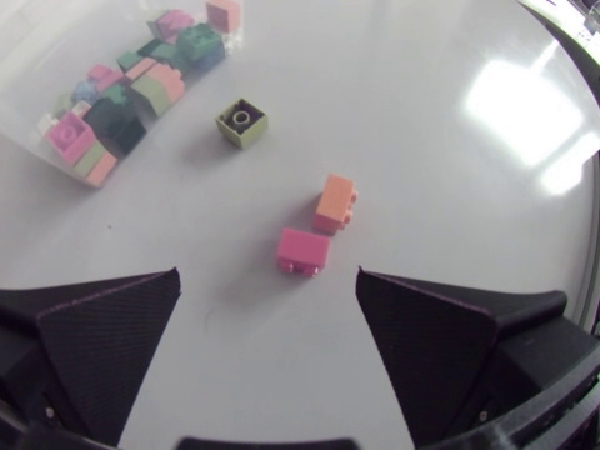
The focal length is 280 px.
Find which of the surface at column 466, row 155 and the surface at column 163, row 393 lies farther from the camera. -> surface at column 466, row 155
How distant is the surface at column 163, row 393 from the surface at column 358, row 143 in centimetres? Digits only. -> 26.1
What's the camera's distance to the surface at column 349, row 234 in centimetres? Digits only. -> 21.4
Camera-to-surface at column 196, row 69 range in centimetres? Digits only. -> 23.5
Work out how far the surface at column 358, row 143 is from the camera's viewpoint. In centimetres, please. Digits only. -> 23.8
